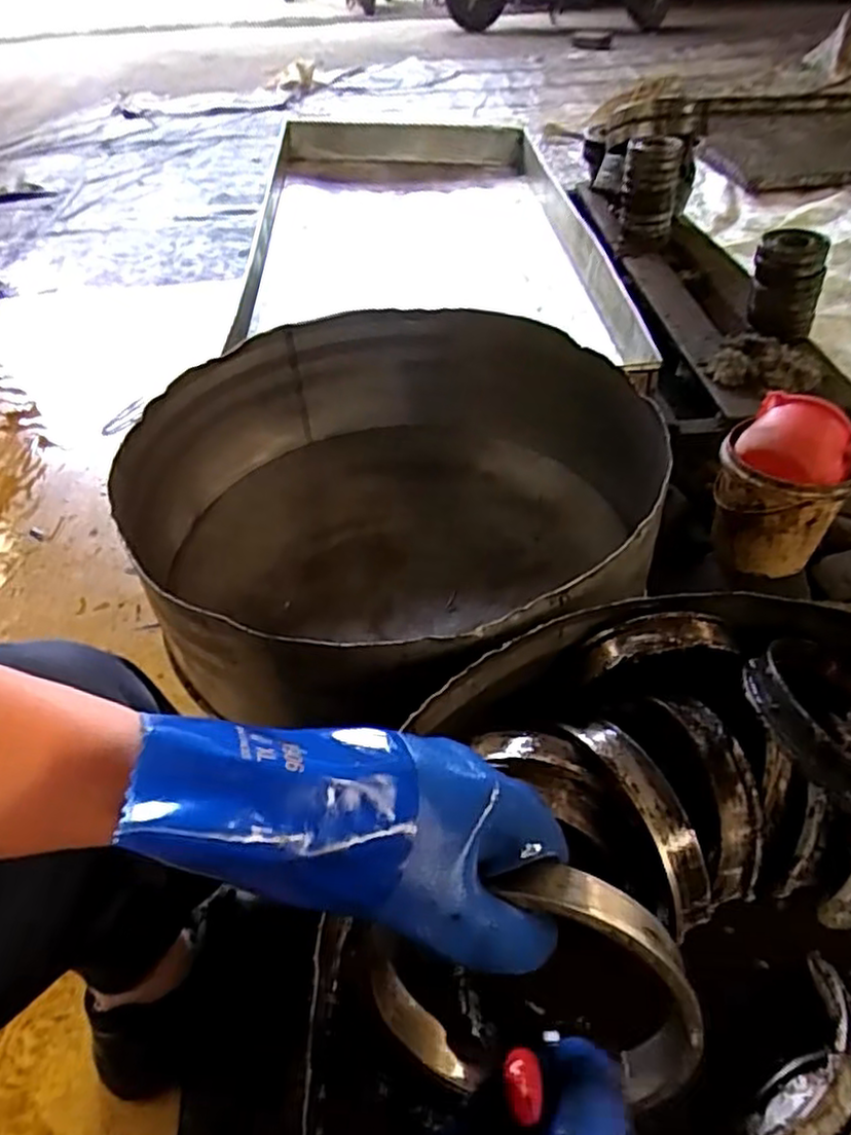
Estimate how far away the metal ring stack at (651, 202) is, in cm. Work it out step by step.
Edge pixels: (653, 136), (636, 255)
Real size ~ 27.2 cm
Size in pixels = sqrt((653 - 636)**2 + (255 - 136)**2) = 120 px
Focal length ~ 710 px
Distance from the camera = focal length * real size / size in pixels = 710 * 27.2 / 120 = 160.9 cm
